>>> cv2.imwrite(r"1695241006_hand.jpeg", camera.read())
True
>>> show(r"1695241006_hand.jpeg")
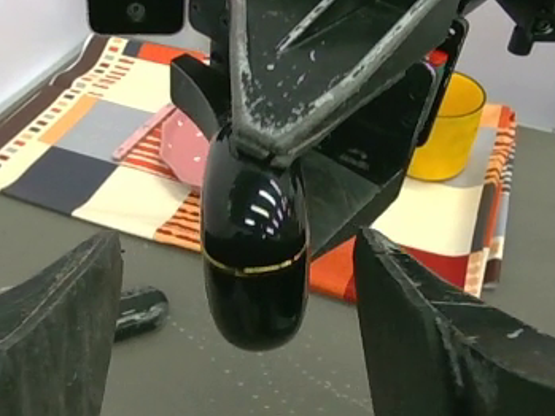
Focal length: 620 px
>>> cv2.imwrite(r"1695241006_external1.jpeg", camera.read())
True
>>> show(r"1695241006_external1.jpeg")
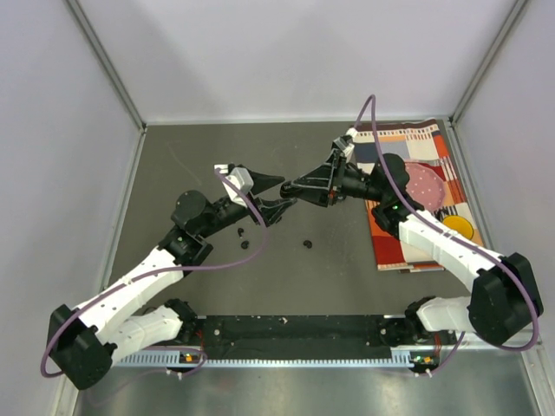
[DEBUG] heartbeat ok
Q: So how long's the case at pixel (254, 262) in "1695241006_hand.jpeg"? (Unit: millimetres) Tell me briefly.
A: Around 41 millimetres, longest side.
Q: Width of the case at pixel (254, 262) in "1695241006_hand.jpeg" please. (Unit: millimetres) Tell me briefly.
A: Maybe 22 millimetres.
